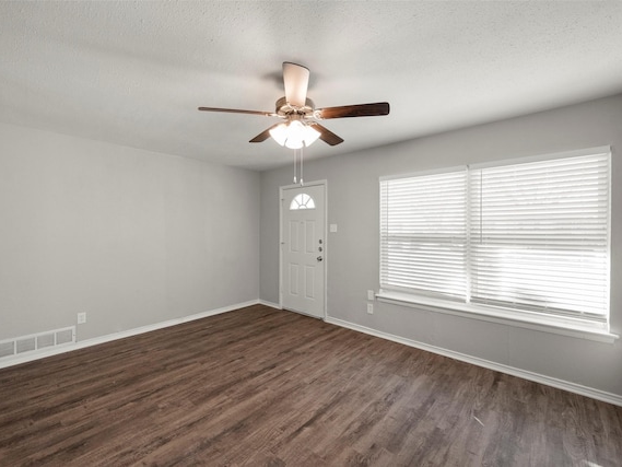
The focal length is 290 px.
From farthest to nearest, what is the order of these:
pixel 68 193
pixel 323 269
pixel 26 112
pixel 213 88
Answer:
1. pixel 323 269
2. pixel 68 193
3. pixel 26 112
4. pixel 213 88

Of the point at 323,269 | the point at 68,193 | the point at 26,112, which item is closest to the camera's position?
the point at 26,112

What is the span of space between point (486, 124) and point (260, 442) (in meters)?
3.35

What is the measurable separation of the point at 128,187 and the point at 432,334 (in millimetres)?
4099

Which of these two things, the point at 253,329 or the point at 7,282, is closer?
the point at 7,282

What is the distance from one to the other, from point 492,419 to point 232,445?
72.3 inches

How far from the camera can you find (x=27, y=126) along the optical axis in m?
2.91

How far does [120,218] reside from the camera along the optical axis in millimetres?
3608

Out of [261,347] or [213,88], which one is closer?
[213,88]

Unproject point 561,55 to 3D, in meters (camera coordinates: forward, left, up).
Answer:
(1.75, -1.52, 1.08)

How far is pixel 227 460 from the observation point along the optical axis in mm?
1702

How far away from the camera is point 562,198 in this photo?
249cm

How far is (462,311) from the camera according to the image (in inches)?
117

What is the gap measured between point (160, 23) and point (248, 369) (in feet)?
9.08

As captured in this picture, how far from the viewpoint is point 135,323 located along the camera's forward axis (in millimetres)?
3729

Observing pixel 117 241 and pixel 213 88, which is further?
pixel 117 241

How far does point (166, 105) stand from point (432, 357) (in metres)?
3.56

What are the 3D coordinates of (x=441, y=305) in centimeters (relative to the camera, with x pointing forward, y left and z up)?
(313, -142, -79)

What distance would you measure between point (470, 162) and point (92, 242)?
170 inches

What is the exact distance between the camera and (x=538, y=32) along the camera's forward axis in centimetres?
156

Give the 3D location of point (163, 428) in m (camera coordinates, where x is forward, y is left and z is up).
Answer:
(1.97, 1.02, -1.34)

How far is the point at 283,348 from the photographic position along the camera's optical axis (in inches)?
130

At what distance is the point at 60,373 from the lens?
8.86ft
